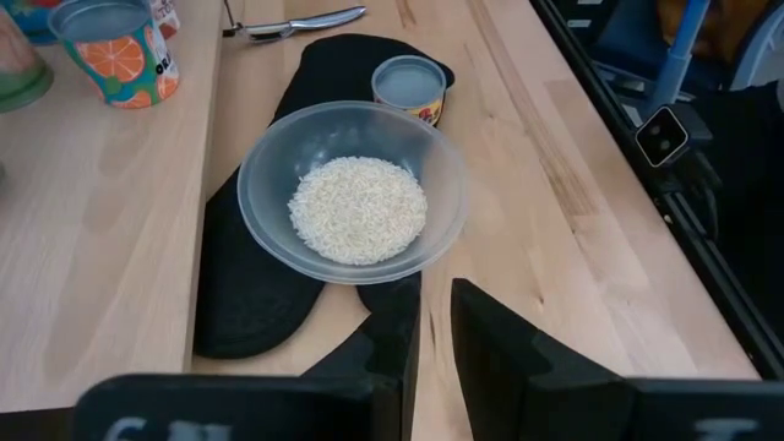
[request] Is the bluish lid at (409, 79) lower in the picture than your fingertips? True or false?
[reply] False
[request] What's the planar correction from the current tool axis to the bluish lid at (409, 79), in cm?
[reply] Right: 0.2 centimeters, up: 5.7 centimeters
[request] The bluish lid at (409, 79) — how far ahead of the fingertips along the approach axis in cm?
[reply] About 28.5 centimeters
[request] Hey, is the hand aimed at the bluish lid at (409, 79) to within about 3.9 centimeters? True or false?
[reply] False
